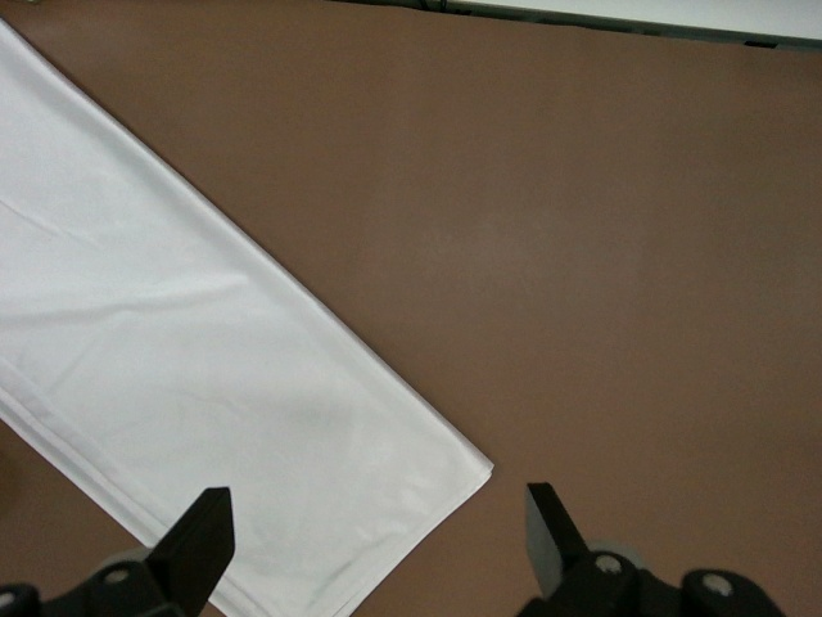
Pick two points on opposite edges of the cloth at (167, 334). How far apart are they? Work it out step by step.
True size ≈ 36.1 cm
Edges: (52, 463), (251, 241)
Apparent size = √((251 - 52)² + (463 - 241)²) = 298 px
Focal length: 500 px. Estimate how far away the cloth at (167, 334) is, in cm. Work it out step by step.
Depth = focal length · true size / apparent size = 500 · 36.1 / 298 = 60.6 cm
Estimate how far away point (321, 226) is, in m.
0.581
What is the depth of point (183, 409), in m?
0.589
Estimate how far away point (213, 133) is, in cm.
57.8
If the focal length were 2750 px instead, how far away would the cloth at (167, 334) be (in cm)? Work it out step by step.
Depth = focal length · true size / apparent size = 2750 · 36.1 / 298 = 333.1 cm
